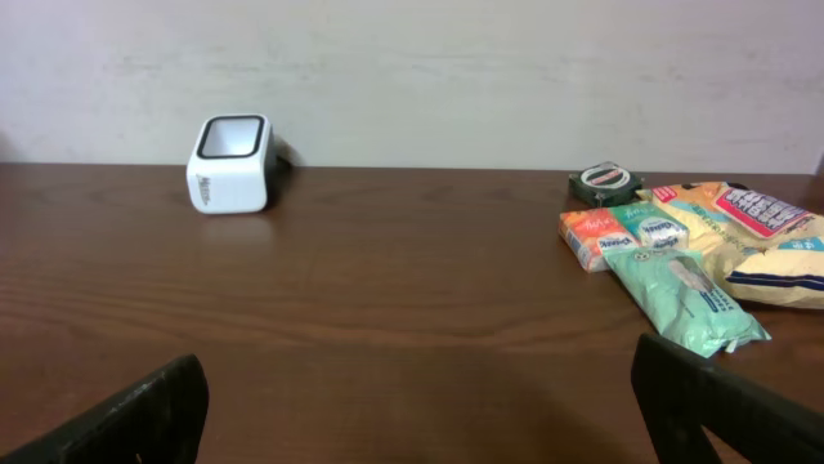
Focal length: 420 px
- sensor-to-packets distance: 36 cm
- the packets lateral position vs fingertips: 24 cm right
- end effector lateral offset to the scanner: 20 cm left
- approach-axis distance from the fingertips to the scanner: 38 cm
